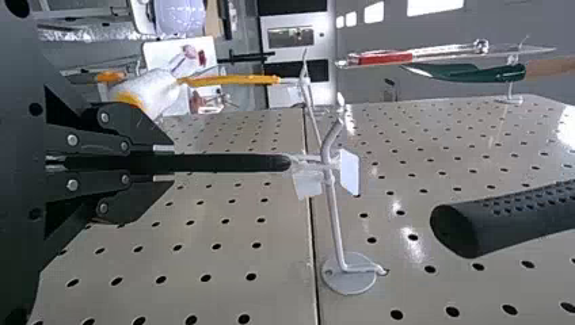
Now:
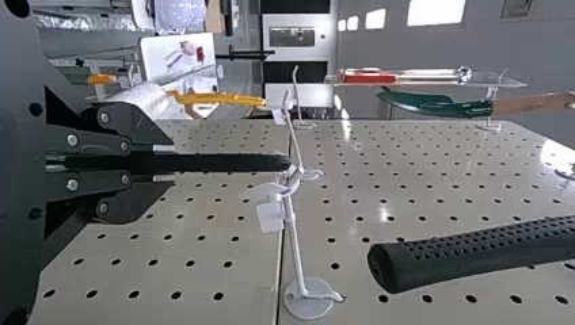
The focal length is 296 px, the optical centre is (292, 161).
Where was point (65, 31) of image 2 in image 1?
[68, 43]
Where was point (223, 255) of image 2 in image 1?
[249, 236]
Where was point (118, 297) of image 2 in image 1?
[144, 283]
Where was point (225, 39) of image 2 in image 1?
[225, 43]
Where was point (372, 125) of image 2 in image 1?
[386, 106]
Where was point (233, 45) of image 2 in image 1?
[233, 49]
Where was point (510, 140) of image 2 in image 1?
[535, 110]
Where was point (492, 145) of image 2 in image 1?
[518, 116]
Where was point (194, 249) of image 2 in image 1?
[219, 233]
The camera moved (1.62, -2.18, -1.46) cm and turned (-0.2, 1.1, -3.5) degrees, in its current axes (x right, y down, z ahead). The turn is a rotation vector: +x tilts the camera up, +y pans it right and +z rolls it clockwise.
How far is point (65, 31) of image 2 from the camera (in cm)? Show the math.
Match in image 1: (68, 43)
Lens distortion: small
Without the rotation = (68, 43) rotated by (0.2, -1.1, 3.5) degrees = (66, 26)
Parallax in y = 26 - 31 = -5 px, too small to triangulate
Depth by eye: about 180.1 cm
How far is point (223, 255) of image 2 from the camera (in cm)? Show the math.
Match in image 1: (249, 236)
Lens distortion: small
Without the rotation = (249, 236) rotated by (0.2, -1.1, 3.5) degrees = (239, 232)
Parallax in y = 232 - 255 = -23 px
Pixels from centre = 232 - 161 = 71 px
Depth = (focal length * move down - pixels from centre * move ahead) / parallax = (296 * (-2.18) - 71 * (-1.46)) / (-23) = (-645.28 - (-103.66)) / (-23) = -541.62 / (-23) = 23.5 cm
